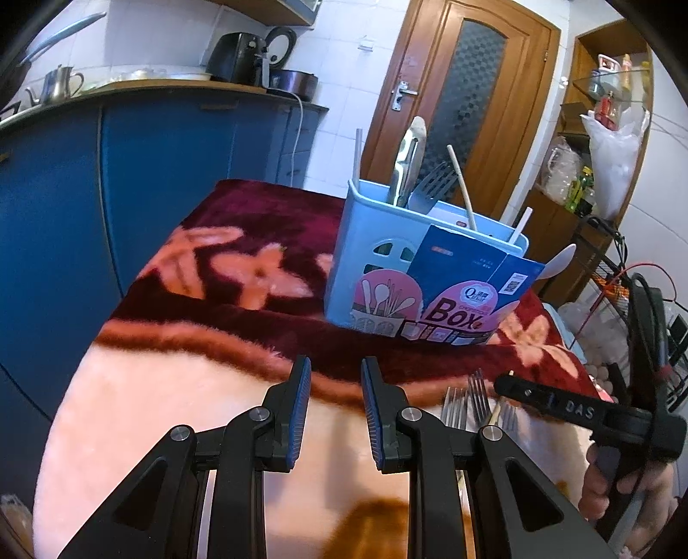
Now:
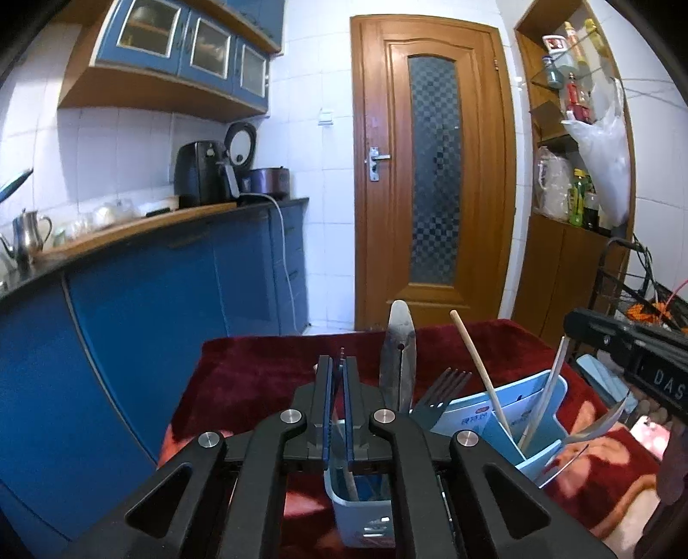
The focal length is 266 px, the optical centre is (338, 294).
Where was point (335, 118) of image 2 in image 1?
[376, 46]
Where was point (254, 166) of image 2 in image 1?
[286, 67]
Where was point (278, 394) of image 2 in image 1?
[285, 214]
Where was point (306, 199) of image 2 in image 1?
[326, 109]
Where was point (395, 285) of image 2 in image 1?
hidden
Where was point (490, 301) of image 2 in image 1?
hidden
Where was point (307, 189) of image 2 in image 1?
[329, 101]
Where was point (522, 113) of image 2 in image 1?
[554, 104]
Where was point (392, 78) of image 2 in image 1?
[442, 30]
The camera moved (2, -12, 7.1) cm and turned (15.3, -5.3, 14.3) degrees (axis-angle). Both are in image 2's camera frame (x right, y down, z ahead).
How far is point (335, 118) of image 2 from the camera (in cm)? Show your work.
Match in image 1: (376, 46)
Lens distortion: too large to triangulate
Depth by eye ≈ 117.3 cm
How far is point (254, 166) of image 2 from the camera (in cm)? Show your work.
Match in image 1: (286, 67)
Lens distortion: too large to triangulate
Depth by eye ≈ 135.6 cm
